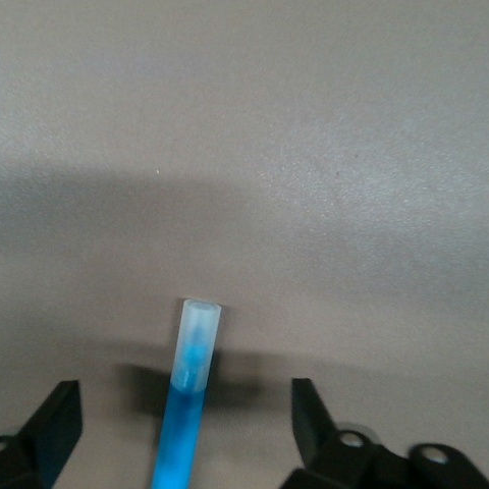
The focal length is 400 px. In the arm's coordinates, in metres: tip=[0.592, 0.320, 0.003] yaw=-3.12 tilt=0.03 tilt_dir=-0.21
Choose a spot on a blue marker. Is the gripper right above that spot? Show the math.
Blue marker: at (187, 398)
Where the gripper would land: (186, 389)
Error right in the picture ~ 0.001 m
Error up in the picture ~ -0.001 m
Picture right, in the arm's axes = (cos(yaw), sin(yaw)) = (cos(-3.12), sin(-3.12)) = (-1.000, -0.022)
Picture up, in the arm's axes = (-sin(yaw), cos(yaw)) = (0.022, -1.000)
Move = error right * picture right + error up * picture up = 0.001 * (-1.000, -0.022) + (-0.001) * (0.022, -1.000) = (-0.001, 0.001) m
New position = tip + move = (0.592, 0.320) + (-0.001, 0.001) = (0.591, 0.321) m
Length of the move = sqrt((-0.001)**2 + 0.001**2) = 0.001 m
Lined up (within 0.02 m)? 0.001 < 0.02, so yes
